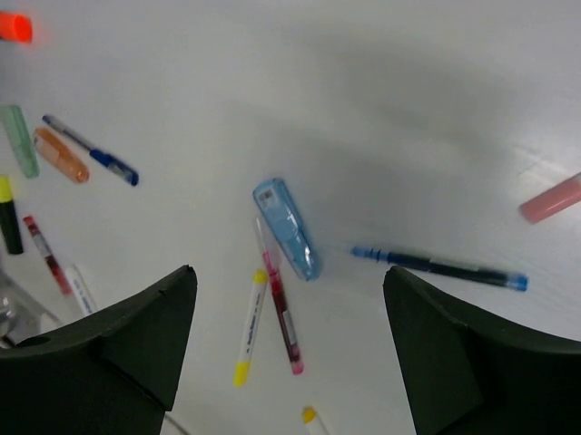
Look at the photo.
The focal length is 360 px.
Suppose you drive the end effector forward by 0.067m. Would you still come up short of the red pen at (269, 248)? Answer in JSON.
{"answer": true}
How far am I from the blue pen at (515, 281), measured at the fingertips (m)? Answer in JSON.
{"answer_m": 0.156}
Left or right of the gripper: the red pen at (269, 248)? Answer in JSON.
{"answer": "left"}
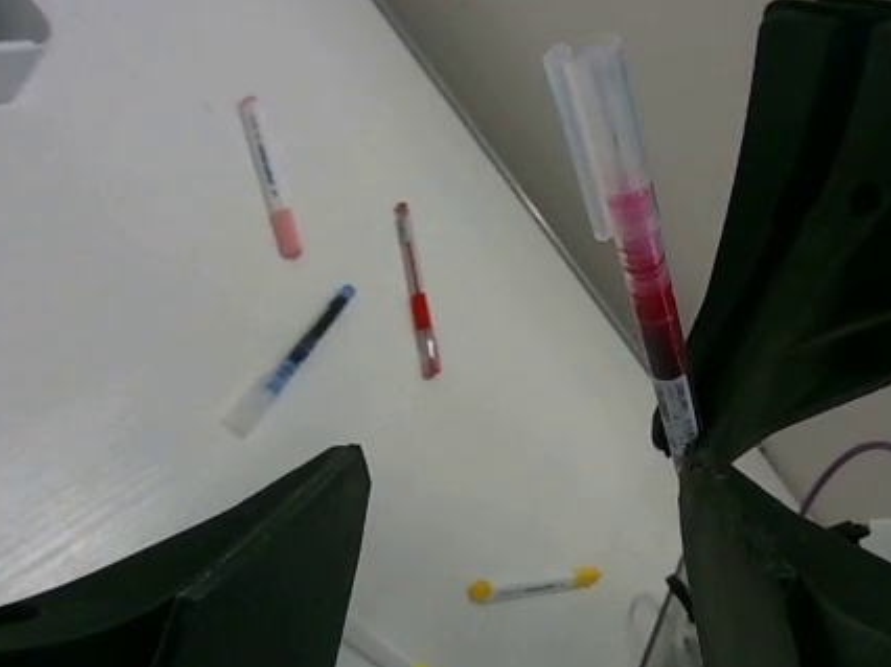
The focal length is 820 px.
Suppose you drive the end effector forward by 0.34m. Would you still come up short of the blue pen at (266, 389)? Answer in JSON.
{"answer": false}
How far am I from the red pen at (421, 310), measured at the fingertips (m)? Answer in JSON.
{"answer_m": 0.448}
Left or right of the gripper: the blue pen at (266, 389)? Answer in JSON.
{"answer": "left"}
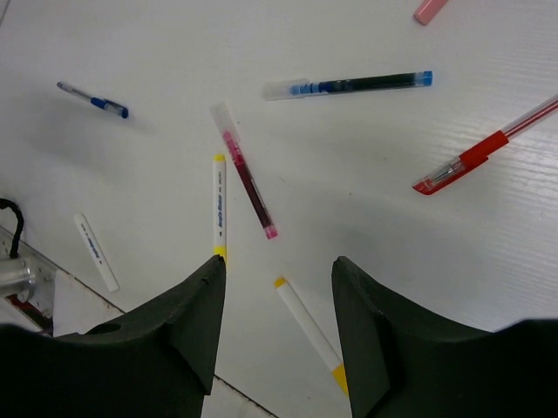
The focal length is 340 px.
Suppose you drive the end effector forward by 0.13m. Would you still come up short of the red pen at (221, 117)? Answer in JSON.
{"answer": true}
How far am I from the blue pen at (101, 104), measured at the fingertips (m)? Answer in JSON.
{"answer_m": 0.383}
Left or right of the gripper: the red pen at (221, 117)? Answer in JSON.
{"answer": "left"}
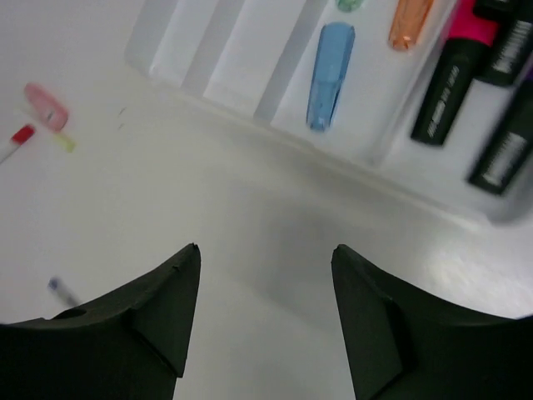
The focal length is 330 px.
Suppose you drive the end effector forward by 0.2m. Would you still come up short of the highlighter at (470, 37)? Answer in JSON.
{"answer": false}
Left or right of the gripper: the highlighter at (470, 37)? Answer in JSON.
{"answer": "right"}
